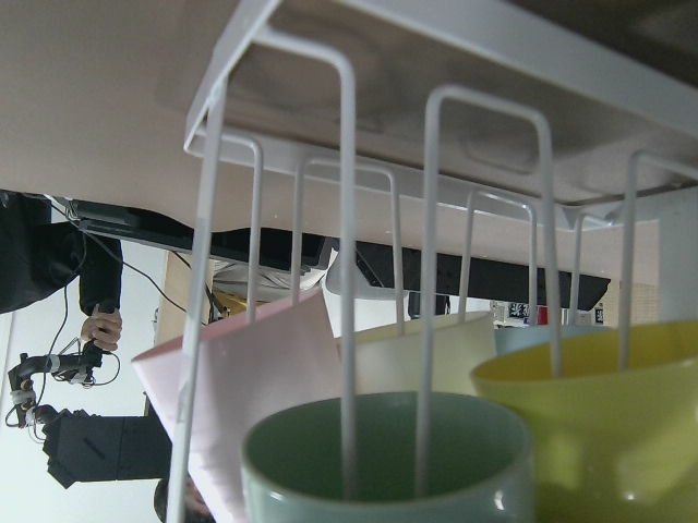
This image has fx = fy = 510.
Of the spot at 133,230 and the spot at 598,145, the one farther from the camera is the spot at 133,230.
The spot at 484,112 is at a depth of 18.0 centimetres.
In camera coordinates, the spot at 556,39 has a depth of 12.2 centimetres.
